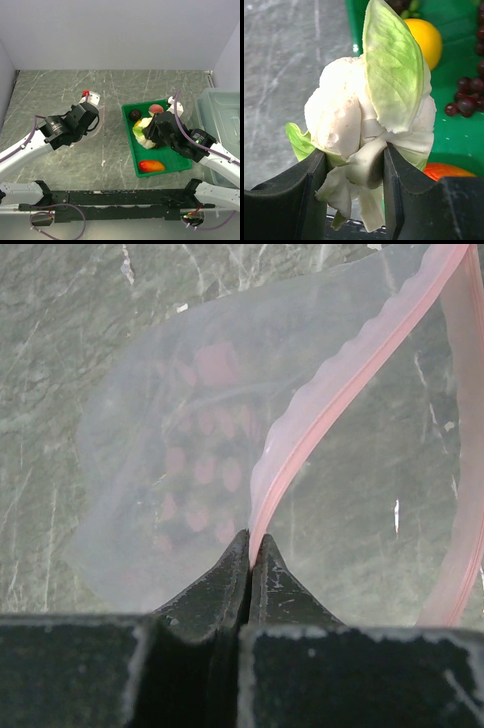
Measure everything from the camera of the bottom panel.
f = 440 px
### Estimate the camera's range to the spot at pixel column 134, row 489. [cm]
Approx. 42.8 cm

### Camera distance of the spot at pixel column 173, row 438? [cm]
Approx. 41.0 cm

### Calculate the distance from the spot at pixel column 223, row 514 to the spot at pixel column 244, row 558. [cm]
Approx. 27.3 cm

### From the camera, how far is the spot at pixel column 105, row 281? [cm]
Approx. 44.5 cm

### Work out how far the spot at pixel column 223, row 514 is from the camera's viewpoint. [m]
Approx. 0.389 m

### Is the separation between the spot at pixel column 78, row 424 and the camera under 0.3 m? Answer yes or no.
No

